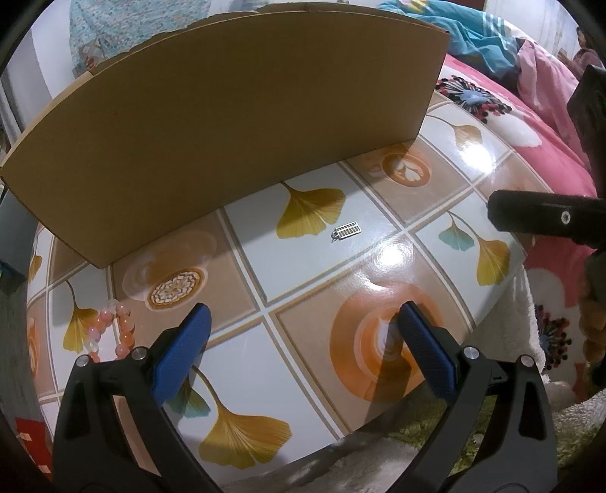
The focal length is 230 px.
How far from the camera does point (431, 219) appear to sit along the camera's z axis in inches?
5.65

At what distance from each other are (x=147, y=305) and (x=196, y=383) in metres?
0.056

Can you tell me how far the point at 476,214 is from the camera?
146 millimetres

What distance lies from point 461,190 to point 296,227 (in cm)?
14.0

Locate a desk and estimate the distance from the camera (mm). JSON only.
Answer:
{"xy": [314, 380], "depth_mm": 98}

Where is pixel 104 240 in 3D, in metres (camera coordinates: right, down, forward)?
(-0.122, -0.001, 0.103)

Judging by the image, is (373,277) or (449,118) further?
(449,118)

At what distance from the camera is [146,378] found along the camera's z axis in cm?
5.3

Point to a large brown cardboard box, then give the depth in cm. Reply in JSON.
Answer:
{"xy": [228, 125], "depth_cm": 9.6}

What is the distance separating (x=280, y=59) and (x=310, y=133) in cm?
5.4

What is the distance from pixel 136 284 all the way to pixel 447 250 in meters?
0.203

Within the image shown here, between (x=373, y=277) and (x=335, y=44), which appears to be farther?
(x=373, y=277)

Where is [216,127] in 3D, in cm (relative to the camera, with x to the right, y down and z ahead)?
(-4.1, -5.3, 9.4)

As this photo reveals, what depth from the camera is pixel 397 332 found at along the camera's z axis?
109 mm

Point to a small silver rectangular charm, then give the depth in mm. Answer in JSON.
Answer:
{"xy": [347, 230], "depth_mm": 139}

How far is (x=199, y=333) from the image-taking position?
0.310 ft

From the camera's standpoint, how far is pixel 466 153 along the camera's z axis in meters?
0.173

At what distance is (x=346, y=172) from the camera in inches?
6.43

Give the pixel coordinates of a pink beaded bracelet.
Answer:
[112,331]

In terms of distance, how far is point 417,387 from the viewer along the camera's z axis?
9.4cm
